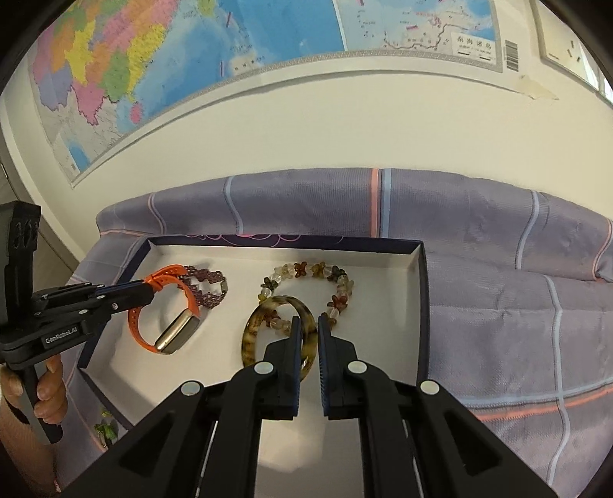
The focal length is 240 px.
more remote of the spot at pixel (486, 138) and the spot at pixel (143, 254) ... The spot at pixel (143, 254)
sensor-to-spot at pixel (271, 337) distance ... 0.16 metres
the spot at pixel (389, 355) distance from lens ... 0.14 metres
estimated depth of the spot at pixel (391, 293) ... 0.16 metres
